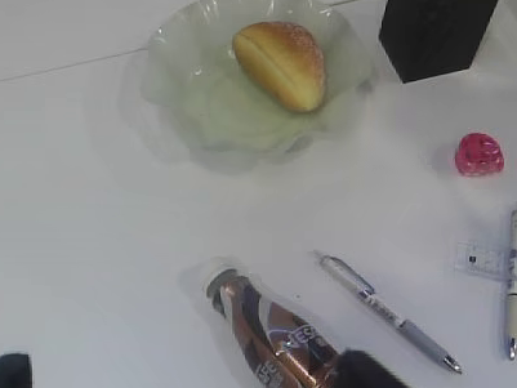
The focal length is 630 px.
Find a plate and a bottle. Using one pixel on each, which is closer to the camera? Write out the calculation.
Plate: pixel (222, 112), depth ≈ 64.7 cm
Bottle: pixel (293, 361), depth ≈ 45.5 cm
Comparison: 45.5 < 64.7
Closer: bottle
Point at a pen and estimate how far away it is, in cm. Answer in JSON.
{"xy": [337, 267], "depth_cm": 54.0}
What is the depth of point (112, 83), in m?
0.689
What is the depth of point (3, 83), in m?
0.707
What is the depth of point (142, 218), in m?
0.595
